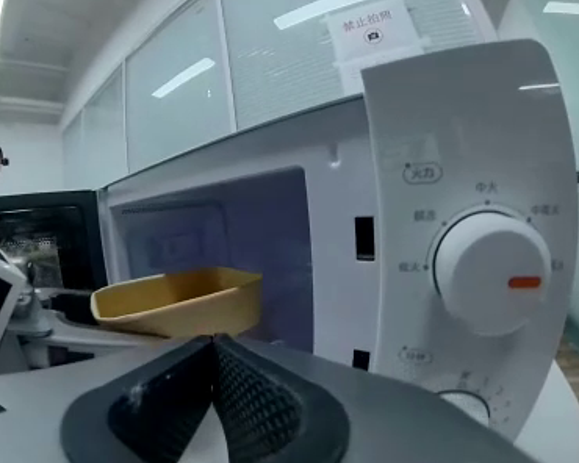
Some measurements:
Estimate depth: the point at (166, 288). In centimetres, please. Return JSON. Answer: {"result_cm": 24.7}
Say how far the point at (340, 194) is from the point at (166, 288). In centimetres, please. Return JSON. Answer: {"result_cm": 22.2}
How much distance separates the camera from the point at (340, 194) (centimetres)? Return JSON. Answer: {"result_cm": 13.1}
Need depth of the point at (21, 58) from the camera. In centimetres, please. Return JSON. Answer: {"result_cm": 134.4}
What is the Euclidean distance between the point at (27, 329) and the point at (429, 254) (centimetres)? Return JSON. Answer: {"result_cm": 20.8}
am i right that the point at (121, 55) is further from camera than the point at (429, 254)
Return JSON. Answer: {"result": true}
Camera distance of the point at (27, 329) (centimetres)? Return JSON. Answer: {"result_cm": 7.9}
